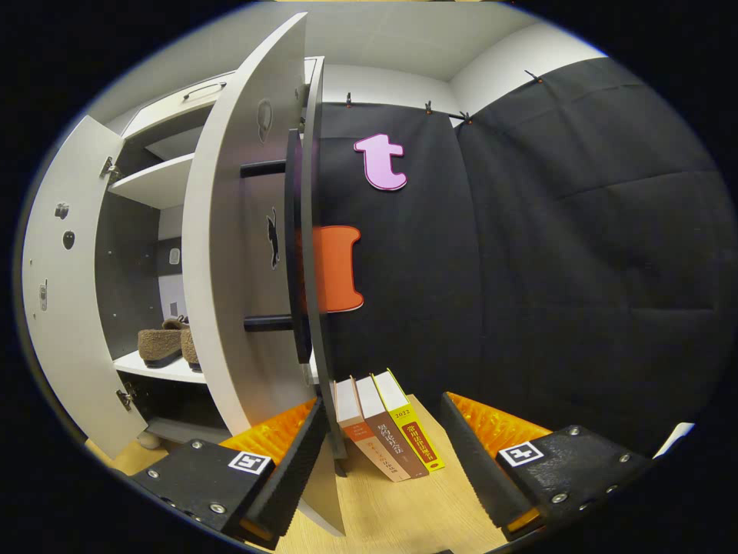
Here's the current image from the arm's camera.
Question: Compare the depth of pixel [327, 235] and pixel [440, 193]. Which is farther?
Answer: pixel [440, 193]

Question: Compare the depth of pixel [520, 311] and pixel [447, 175]. Which is farther?
Answer: pixel [447, 175]

Question: Estimate depth: pixel [324, 120]. Measure in m. Digits only.
Answer: 0.849

